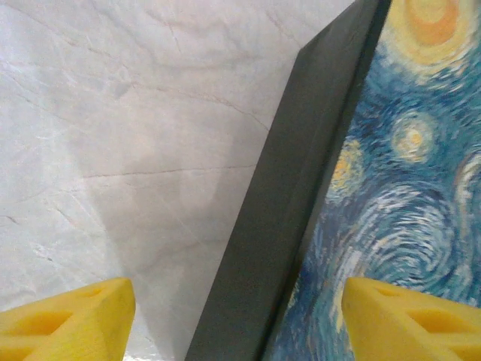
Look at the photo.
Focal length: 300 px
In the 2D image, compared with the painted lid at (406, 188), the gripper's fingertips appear lower.
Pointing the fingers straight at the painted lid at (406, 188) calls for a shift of 6cm right and 2cm up.
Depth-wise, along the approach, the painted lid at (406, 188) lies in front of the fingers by 3cm.
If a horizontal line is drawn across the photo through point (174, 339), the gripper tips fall above it.
